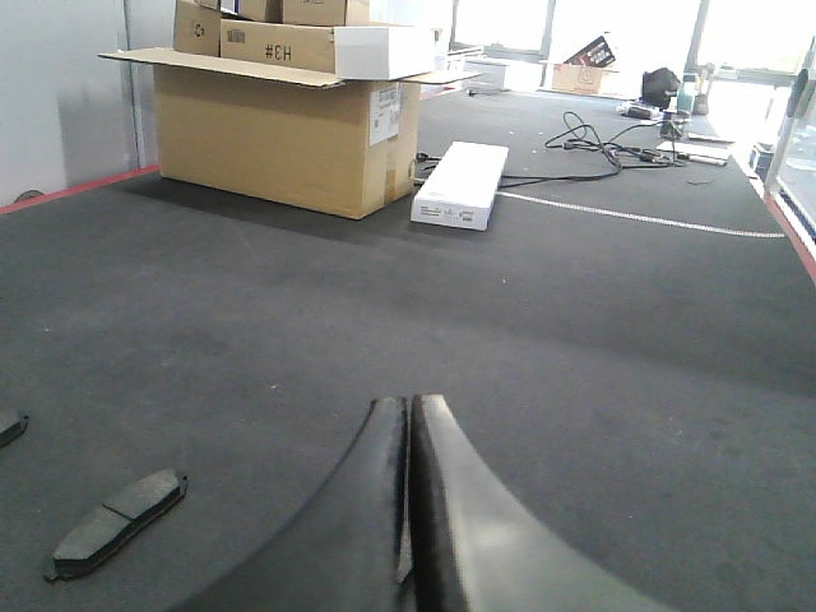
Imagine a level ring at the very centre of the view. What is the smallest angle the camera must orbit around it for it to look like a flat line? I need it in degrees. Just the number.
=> 26
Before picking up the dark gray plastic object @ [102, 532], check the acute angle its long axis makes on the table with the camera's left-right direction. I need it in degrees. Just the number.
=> 63
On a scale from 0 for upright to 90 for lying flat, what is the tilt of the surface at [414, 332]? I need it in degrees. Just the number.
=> 90
